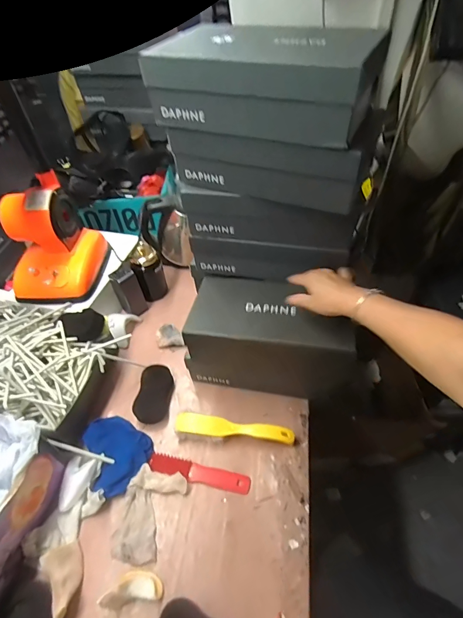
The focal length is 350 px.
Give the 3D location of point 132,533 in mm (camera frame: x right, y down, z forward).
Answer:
(-166, 377, 593)

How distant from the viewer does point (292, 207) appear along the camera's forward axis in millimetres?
556

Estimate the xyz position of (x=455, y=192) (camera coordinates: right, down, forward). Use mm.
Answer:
(526, -273, 829)

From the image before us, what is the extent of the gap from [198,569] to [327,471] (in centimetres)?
79.8

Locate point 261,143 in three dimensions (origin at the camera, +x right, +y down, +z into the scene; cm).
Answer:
(4.3, -23.9, 51.0)

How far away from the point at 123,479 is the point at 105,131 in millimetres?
1085

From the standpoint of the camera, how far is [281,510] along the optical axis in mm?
602

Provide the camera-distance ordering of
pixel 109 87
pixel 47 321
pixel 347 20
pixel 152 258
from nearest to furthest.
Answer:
1. pixel 347 20
2. pixel 47 321
3. pixel 152 258
4. pixel 109 87

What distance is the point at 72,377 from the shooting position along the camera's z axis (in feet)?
2.305

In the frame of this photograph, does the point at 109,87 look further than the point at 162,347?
Yes

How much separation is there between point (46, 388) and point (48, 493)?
0.183m

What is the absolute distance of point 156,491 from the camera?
2.089 feet

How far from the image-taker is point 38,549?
0.580m

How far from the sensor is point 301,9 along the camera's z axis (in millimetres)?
637

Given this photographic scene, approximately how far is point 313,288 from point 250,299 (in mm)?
154

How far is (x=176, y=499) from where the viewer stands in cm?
63.1

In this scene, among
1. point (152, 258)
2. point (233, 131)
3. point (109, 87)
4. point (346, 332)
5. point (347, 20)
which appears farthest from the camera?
point (109, 87)

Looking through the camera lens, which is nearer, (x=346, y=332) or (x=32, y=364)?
(x=346, y=332)

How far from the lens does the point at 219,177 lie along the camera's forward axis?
0.573m

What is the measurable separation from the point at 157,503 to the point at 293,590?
0.257 metres

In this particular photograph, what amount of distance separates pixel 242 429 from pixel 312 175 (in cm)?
45.8

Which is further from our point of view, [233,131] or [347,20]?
[347,20]

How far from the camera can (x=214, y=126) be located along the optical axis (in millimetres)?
514
